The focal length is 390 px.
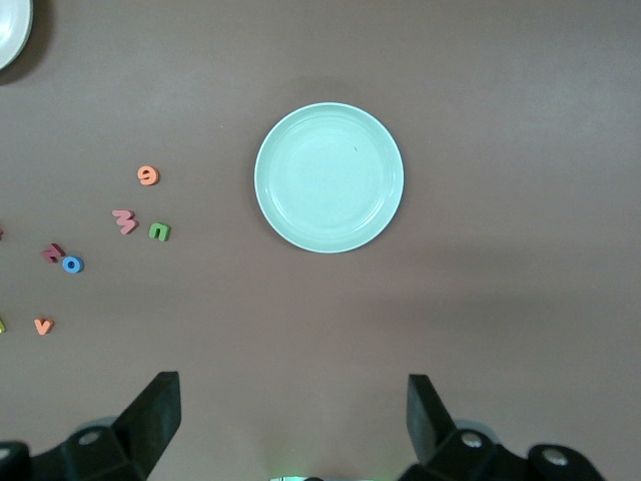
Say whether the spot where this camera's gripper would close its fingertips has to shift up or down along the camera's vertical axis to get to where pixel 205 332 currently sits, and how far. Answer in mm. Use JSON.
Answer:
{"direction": "down", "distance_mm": 78}

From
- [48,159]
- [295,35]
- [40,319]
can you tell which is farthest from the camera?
[40,319]

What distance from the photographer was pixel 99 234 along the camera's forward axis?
55.9 centimetres

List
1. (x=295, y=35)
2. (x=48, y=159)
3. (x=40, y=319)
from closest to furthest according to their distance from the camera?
(x=295, y=35), (x=48, y=159), (x=40, y=319)

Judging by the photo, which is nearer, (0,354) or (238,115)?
(238,115)

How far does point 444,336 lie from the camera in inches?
23.26

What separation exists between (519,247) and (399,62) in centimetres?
31.0

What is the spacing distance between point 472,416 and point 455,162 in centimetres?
40.4

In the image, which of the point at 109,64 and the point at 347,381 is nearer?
the point at 109,64

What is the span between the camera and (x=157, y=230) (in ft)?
1.819

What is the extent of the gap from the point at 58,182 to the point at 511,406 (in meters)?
0.764

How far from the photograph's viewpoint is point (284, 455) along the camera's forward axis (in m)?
0.640

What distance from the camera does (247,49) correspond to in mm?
504

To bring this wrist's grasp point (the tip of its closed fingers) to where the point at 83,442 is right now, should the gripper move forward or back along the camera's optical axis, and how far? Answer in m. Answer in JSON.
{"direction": "back", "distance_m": 0.061}

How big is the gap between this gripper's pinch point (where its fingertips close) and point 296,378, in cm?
47.1

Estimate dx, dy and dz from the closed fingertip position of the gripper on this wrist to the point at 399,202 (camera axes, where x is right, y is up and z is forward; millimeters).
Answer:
(116, 114, 371)

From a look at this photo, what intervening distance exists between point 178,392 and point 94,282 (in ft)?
1.646

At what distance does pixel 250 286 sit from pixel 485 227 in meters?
0.351

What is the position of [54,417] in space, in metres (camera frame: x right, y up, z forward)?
(-0.438, -0.286, 0.626)

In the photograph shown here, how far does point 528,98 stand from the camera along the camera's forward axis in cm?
51.6

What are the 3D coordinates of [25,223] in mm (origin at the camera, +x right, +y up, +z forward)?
(-431, 26, 556)

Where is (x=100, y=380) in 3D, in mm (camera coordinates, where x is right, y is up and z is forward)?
(-353, -220, 611)

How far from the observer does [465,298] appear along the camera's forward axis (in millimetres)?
578

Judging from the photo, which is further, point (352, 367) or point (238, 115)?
point (352, 367)

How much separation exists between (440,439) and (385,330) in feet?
1.595

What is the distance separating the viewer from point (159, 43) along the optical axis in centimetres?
50.2

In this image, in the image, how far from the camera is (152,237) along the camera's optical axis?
21.99 inches
